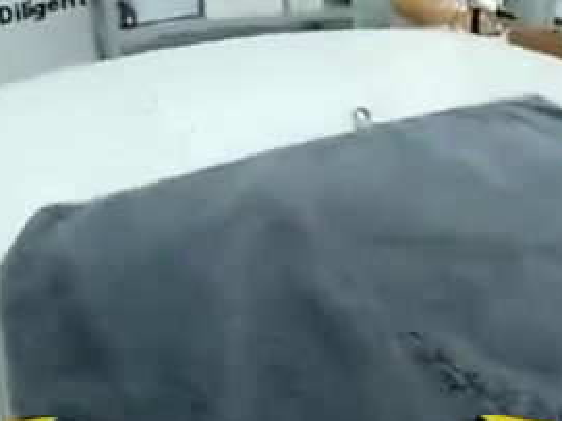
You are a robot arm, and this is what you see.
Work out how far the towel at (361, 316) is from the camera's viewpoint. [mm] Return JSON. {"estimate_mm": 209}
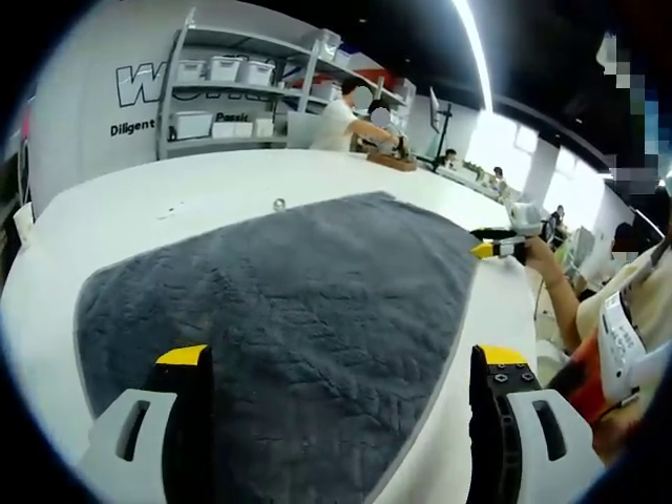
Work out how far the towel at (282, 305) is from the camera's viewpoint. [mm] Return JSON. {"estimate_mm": 201}
